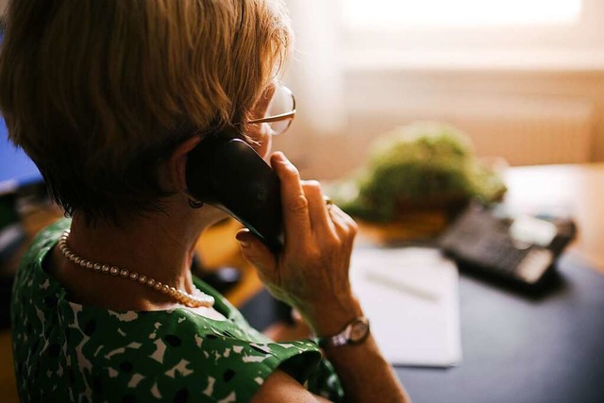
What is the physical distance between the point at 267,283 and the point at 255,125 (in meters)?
0.26

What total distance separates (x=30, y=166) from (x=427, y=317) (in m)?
0.82

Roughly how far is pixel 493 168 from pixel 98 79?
3.83ft

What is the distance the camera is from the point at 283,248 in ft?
2.80

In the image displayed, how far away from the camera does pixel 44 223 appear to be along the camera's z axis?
1.47 meters

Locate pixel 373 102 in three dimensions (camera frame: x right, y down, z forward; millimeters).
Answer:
(302, -420, 2605)

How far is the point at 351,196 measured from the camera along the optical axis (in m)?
1.49

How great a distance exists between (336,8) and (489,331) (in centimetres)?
176

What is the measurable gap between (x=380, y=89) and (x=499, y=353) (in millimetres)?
1739

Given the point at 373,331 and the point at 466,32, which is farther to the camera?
the point at 466,32

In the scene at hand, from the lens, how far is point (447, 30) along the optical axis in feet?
7.87

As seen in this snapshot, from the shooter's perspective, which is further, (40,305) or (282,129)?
(282,129)

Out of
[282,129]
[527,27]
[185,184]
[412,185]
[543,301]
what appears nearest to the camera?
[185,184]

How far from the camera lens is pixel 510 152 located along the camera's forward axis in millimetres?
2449

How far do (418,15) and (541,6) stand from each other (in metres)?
0.45

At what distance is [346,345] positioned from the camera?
2.86ft

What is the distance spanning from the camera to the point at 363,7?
2510 millimetres

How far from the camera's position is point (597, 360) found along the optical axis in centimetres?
96

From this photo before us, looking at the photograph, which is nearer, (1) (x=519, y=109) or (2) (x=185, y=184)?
(2) (x=185, y=184)

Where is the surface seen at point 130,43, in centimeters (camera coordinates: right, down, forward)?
(-16, -15, 59)

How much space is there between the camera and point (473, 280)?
3.94 ft

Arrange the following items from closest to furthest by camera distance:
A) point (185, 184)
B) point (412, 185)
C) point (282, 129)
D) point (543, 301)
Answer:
point (185, 184) → point (282, 129) → point (543, 301) → point (412, 185)

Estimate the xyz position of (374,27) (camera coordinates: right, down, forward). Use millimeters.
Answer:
(295, -710, 2514)
